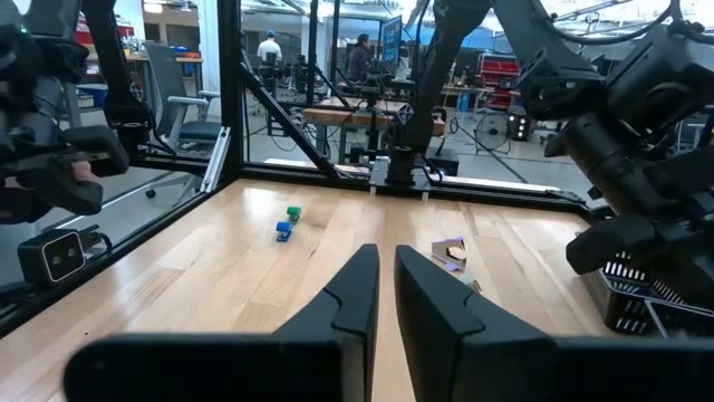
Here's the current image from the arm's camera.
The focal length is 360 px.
<question>how much do we shift the wrist sideways to center the fingers on the black basket located at 683,322
Measure in cm.</question>
<answer>Right by 29.9 cm.</answer>
<question>How far away along the pointing direction is the black basket located at 683,322 from the gripper fingertips (cm)?</question>
<answer>18.2 cm.</answer>
<question>What vertical correction in the tool frame aligns the tool tip with the black basket located at 683,322 (cm)?</question>
<answer>Down by 17.0 cm.</answer>
